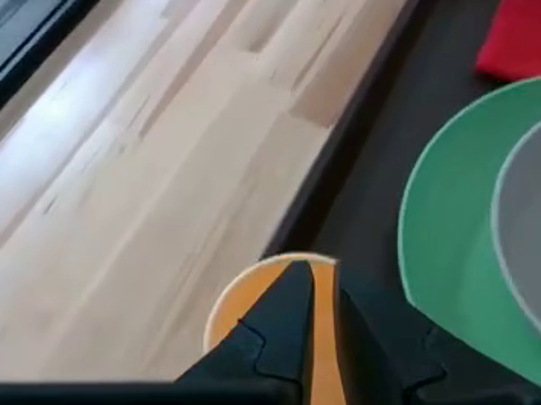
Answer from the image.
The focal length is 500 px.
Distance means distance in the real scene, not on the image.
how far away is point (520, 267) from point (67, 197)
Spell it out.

Thirty-three centimetres

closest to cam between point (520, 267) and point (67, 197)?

Point (520, 267)

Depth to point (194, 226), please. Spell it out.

Thirty-six centimetres

